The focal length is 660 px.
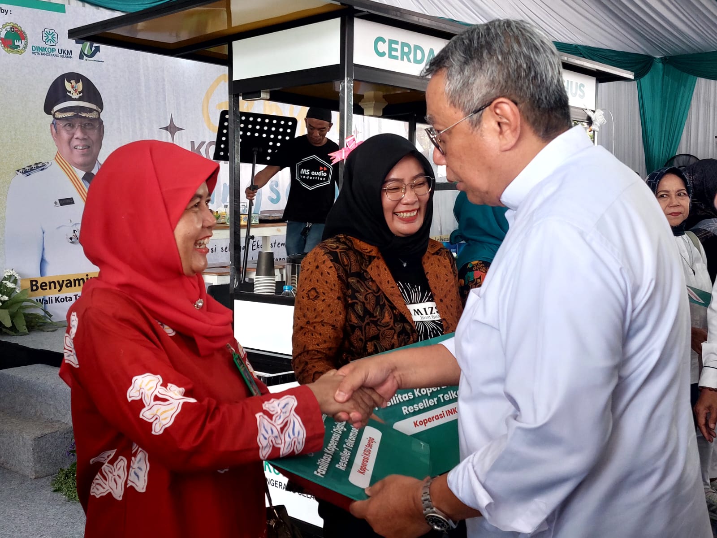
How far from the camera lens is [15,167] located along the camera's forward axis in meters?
6.33

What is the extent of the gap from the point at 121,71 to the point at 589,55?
6702 mm

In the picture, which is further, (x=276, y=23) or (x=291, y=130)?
(x=291, y=130)

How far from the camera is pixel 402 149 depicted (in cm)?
238

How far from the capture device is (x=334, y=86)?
4.59 metres

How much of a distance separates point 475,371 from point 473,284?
1771mm

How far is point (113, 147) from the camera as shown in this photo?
23.5ft

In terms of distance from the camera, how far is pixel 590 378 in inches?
40.2

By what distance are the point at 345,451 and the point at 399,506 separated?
299mm

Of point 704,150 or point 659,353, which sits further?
point 704,150

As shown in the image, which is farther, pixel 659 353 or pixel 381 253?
pixel 381 253

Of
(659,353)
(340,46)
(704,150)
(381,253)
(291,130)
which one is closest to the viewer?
(659,353)

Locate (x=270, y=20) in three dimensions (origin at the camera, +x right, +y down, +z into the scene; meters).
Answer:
(-0.55, -1.56, 4.11)

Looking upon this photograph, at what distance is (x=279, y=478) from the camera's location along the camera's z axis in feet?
9.68

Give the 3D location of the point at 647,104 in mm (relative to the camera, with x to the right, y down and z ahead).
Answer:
(5070, -2883, 11508)

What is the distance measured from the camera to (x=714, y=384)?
2779 mm

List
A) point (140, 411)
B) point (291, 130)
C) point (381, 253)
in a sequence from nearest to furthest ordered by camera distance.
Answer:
point (140, 411) < point (381, 253) < point (291, 130)

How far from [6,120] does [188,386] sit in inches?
231

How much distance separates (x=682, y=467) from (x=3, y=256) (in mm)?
6395

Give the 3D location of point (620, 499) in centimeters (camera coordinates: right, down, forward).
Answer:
(48, 42, 120)

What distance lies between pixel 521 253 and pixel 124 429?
91 centimetres

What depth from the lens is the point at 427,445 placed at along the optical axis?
5.65ft

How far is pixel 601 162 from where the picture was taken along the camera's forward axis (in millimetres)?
1196
